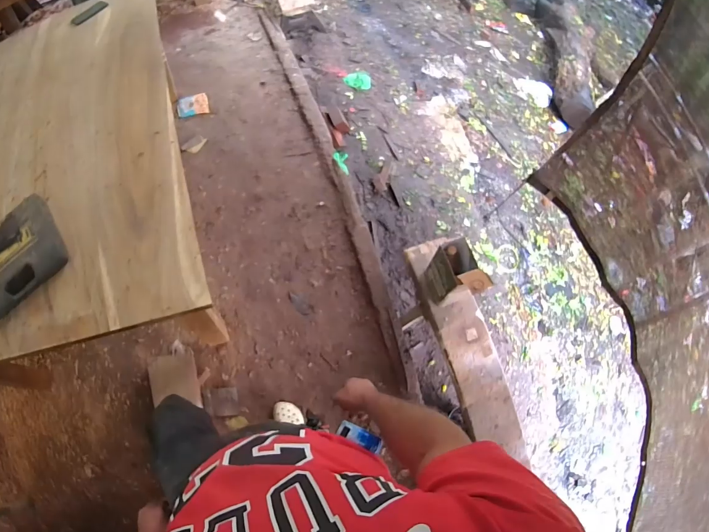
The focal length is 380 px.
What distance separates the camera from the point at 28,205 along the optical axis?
2.157 ft

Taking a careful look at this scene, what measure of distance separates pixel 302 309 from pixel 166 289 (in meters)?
0.84

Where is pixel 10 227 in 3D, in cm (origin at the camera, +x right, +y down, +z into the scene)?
(-78.8, -10.4, 61.2)

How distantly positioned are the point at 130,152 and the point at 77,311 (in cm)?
42.7

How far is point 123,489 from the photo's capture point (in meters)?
1.10

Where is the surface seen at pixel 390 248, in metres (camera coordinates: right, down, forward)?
(0.179, -0.085, 1.879)

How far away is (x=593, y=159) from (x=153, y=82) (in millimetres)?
2719

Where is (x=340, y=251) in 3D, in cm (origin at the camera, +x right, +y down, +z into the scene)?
(-6.2, -6.1, 163.6)

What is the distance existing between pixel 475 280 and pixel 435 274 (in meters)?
0.22

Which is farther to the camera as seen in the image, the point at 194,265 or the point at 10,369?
the point at 10,369

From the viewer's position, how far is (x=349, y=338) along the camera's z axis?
1.53 m

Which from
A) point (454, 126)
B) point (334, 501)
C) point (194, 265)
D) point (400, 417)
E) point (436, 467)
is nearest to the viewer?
point (334, 501)

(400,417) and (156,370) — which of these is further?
(156,370)

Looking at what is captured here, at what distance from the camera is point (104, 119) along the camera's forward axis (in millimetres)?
817

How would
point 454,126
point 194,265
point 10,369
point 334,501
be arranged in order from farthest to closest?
point 454,126 > point 10,369 > point 194,265 > point 334,501

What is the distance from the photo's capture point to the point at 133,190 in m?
0.79

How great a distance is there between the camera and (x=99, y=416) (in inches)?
46.87

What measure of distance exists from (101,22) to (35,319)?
1.11 metres

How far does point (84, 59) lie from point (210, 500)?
1.32m

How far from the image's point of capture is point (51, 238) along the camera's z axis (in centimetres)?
63.3

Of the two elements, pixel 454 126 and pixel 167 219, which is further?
pixel 454 126

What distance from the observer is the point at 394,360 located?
151.3 centimetres

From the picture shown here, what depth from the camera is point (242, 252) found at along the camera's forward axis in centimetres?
154.9
